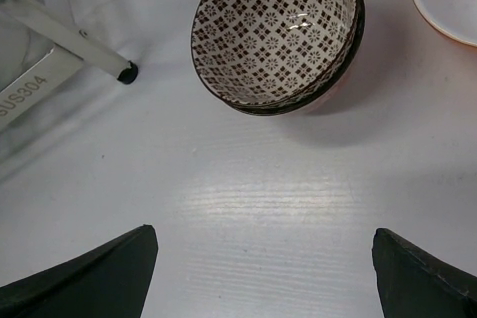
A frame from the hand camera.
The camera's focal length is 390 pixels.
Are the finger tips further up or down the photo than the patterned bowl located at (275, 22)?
The finger tips are further down in the photo.
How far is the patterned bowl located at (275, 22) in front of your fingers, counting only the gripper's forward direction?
206 mm more.
